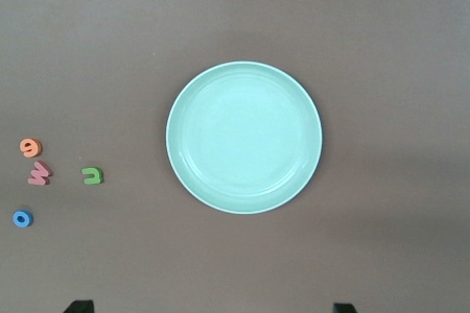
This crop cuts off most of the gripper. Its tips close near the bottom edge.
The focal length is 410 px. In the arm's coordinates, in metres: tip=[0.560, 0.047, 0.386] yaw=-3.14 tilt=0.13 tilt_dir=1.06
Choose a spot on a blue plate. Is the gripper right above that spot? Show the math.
Blue plate: at (244, 131)
Going straight down, the gripper lands at: (251, 143)
Gap right in the image ≈ -0.009 m
Gap up in the image ≈ 0.016 m
Image right, in the arm's axes = (cos(yaw), sin(yaw)) = (cos(-3.14), sin(-3.14)) = (-1.000, -0.002)
Image up, in the arm's axes = (-sin(yaw), cos(yaw)) = (0.002, -1.000)
Move = gap right * image right + gap up * image up = -0.009 * (-1.000, -0.002) + 0.016 * (0.002, -1.000) = (0.009, -0.016) m
New position = tip + move = (0.560, 0.047) + (0.009, -0.016) = (0.569, 0.031) m
Distance to move = sqrt(0.009^2 + (-0.016)^2) = 0.018 m
Lined up (within 0.02 m)? 0.018 < 0.02, so yes
